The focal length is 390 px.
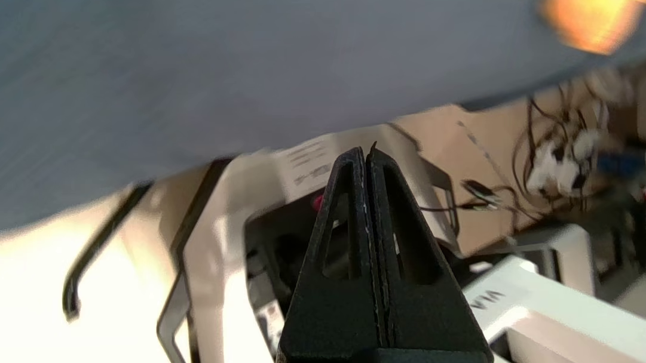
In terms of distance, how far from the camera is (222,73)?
21.3 centimetres

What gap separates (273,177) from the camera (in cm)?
57.4

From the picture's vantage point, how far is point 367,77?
26.5 cm

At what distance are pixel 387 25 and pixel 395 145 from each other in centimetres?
43.4

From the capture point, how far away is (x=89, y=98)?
0.613 feet

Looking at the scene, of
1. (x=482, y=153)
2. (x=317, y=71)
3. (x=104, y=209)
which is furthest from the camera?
(x=482, y=153)

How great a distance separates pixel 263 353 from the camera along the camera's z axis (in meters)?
0.629

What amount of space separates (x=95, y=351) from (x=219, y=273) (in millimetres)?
395

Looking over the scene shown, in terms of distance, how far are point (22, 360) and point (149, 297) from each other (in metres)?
0.226

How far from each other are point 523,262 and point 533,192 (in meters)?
0.959

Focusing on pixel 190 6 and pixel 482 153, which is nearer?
pixel 190 6

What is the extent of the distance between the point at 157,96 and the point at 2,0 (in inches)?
2.72

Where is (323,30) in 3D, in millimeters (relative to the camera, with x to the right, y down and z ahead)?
(0, -90, 229)

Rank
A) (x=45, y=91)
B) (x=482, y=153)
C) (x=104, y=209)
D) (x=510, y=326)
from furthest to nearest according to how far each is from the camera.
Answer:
(x=482, y=153)
(x=104, y=209)
(x=510, y=326)
(x=45, y=91)

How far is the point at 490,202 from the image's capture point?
0.546 m

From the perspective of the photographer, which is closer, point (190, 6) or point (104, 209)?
point (190, 6)

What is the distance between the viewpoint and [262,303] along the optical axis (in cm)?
64.3

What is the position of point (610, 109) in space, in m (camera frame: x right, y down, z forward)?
(0.998, -0.250, 1.317)

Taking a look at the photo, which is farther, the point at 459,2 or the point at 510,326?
the point at 510,326

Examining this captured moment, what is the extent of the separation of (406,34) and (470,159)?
898mm

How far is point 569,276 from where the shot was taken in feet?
1.417

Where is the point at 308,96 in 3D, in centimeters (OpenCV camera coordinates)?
(-1.0, -5.5, 25.1)

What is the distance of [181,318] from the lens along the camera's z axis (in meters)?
0.585
